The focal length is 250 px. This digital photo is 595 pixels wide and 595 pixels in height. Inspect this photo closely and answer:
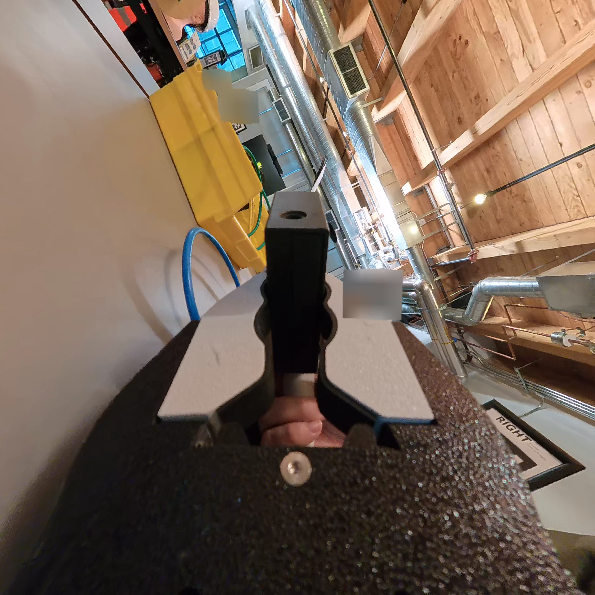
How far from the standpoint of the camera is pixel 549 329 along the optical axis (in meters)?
3.00

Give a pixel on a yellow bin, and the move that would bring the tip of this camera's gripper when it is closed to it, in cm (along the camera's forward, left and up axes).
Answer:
(199,135), offset (23.0, 14.6, 23.2)

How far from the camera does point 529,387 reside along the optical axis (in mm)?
3034

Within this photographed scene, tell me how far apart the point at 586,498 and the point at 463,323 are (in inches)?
74.23

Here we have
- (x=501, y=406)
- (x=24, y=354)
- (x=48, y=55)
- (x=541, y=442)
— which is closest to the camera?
(x=24, y=354)

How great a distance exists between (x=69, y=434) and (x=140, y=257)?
116mm

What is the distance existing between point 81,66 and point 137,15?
6.237 ft

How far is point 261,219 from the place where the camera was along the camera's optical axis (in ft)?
1.85

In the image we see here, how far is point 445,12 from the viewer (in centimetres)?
245.6

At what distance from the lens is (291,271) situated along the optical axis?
0.10m

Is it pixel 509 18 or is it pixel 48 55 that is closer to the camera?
pixel 48 55

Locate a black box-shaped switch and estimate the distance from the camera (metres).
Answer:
[294,257], 0.101 metres

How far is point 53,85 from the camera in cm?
15.9

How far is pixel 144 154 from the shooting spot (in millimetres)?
268

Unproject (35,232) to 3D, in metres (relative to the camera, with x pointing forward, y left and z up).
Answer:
(0.099, 0.104, 0.026)

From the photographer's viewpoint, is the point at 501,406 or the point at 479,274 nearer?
the point at 501,406

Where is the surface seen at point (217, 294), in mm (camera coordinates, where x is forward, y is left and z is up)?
(287, 92, 3)

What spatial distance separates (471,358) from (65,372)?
5173 mm

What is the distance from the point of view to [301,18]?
145.98 inches

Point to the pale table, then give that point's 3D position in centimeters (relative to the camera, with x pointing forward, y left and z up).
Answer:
(64,193), at (12.4, 11.6, 5.2)
